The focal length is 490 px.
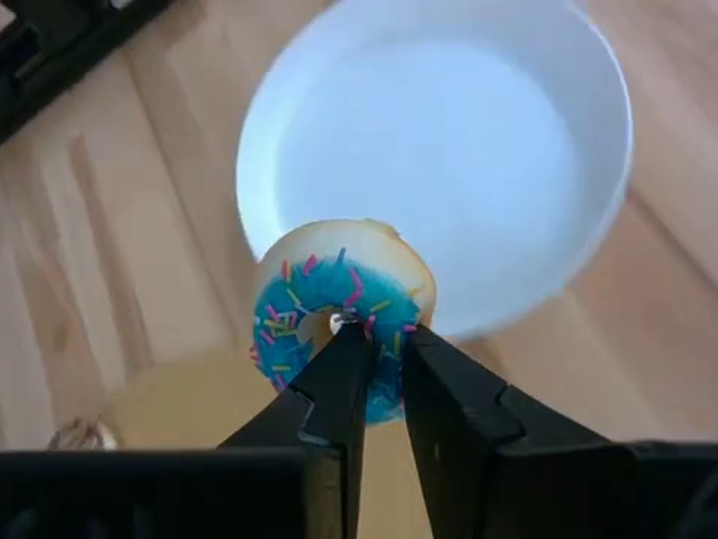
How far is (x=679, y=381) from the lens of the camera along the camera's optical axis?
206mm

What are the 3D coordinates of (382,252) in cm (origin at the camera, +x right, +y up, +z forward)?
(0.5, 0.4, 10.3)

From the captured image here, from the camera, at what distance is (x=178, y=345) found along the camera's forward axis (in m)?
0.29

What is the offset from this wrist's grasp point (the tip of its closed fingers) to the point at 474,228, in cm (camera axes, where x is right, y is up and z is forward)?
(5.0, 3.9, 13.4)

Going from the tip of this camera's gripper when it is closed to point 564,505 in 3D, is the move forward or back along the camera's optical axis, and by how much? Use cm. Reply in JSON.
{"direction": "back", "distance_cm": 6.5}

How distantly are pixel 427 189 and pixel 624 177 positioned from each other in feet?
0.30

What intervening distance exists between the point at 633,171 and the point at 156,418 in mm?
284

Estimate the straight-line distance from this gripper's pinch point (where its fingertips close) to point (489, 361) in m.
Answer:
0.14

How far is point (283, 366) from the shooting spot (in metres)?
0.11

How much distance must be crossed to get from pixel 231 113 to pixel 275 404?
278 mm

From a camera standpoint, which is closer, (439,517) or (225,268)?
(439,517)

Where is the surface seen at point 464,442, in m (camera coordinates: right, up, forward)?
(0.015, -0.024, 0.068)

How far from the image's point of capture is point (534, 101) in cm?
24.5

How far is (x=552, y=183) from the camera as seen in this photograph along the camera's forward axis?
234mm

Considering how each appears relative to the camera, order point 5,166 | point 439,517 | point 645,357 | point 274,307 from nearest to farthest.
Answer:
1. point 439,517
2. point 274,307
3. point 645,357
4. point 5,166

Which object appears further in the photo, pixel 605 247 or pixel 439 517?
pixel 605 247

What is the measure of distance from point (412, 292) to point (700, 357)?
6.69 inches

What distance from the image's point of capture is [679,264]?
8.44 inches

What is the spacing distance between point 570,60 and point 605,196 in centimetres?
6.9

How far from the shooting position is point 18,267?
0.35m

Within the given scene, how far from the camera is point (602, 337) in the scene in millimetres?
218

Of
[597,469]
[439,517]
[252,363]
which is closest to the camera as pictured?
[597,469]

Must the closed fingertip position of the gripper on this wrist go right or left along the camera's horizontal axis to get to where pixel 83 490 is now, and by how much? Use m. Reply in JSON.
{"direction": "left", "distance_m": 0.028}

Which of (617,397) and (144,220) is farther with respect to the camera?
(144,220)

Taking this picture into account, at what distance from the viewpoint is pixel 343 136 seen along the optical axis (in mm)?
276

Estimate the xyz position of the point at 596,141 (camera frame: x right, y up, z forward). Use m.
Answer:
(0.108, 0.059, 0.225)

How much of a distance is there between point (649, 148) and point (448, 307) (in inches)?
4.65
